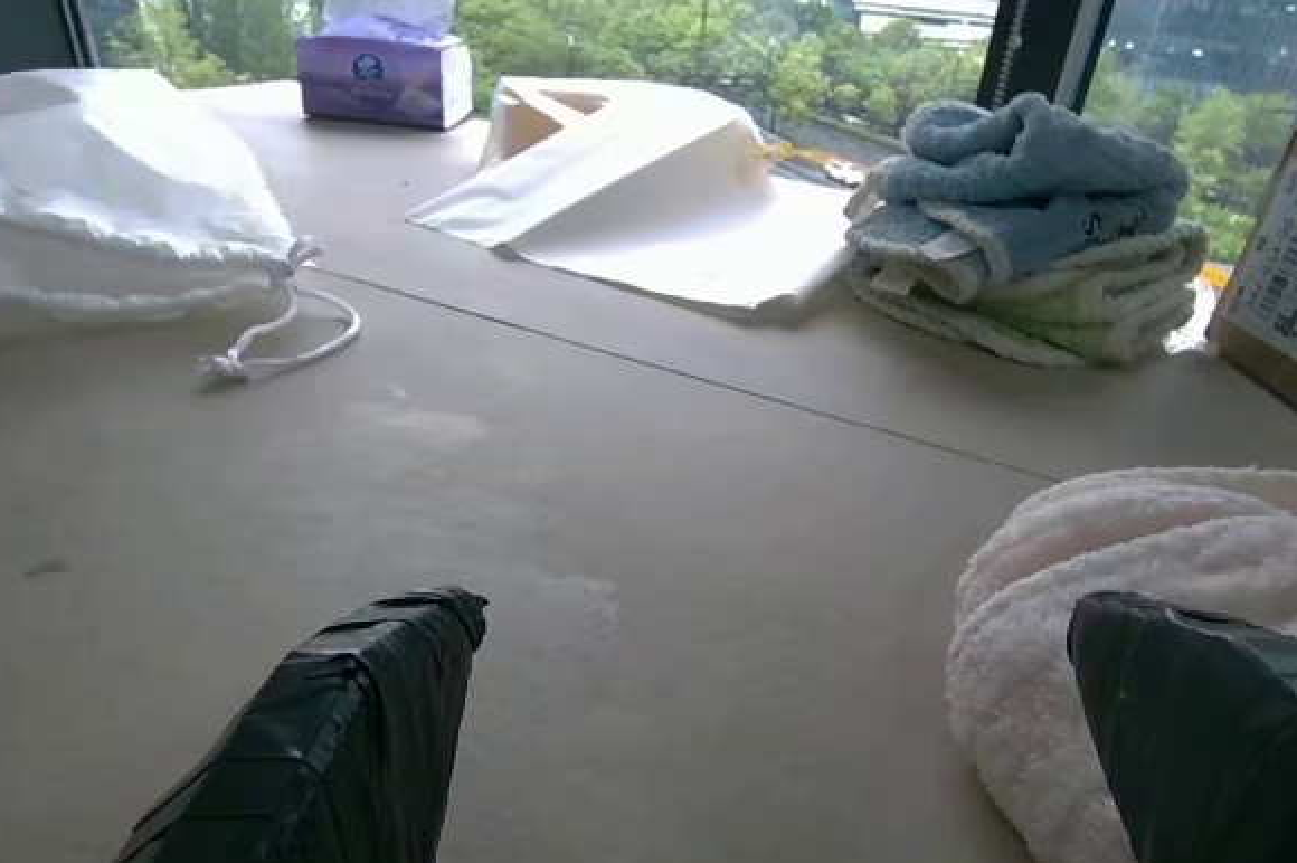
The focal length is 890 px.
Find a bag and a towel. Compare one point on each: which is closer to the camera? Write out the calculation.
Bag: at (126, 211), depth ≈ 33.2 cm
Towel: at (1101, 307), depth ≈ 39.4 cm
Comparison: 33.2 < 39.4
Answer: bag
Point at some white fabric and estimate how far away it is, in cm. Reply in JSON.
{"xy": [1130, 519], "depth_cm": 18.8}
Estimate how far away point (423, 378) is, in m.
0.325
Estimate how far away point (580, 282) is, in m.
0.430
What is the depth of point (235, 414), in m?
0.290
